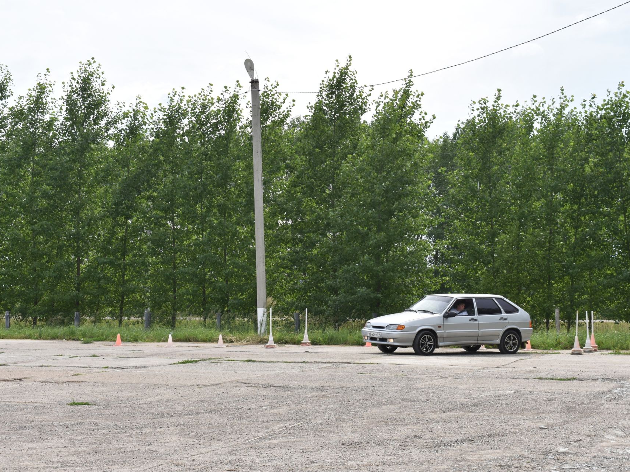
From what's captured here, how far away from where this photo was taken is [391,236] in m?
31.4

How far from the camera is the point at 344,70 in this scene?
36.5m

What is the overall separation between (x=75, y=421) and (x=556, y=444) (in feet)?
19.2

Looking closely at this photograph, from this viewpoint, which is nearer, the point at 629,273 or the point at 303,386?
the point at 303,386

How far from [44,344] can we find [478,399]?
61.2ft

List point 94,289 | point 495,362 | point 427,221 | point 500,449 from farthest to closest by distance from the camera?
point 94,289
point 427,221
point 495,362
point 500,449

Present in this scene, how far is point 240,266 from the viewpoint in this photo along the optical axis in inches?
1377

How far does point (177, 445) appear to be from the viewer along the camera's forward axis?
7.87m

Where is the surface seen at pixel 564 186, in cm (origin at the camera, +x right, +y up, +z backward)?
(1251, 247, -3679)

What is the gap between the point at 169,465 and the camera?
22.7 ft

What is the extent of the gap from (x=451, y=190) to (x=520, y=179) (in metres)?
3.68

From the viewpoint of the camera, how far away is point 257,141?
27735 millimetres

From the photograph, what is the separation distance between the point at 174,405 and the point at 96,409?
1.07 metres

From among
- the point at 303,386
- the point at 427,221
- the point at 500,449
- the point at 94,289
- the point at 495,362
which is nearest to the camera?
the point at 500,449

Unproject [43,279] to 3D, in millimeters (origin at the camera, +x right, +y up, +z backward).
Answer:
(-14180, -2267, -38975)

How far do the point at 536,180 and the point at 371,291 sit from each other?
522 inches

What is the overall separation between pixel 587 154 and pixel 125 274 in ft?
80.9

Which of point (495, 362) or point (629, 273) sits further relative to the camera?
point (629, 273)

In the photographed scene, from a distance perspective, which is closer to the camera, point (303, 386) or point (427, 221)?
point (303, 386)

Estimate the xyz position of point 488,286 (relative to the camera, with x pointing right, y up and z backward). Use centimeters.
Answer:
(831, -241, -3528)

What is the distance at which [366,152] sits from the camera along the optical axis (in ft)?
109

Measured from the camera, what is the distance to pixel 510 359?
60.1 ft

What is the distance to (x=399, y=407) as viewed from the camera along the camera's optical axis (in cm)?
1038
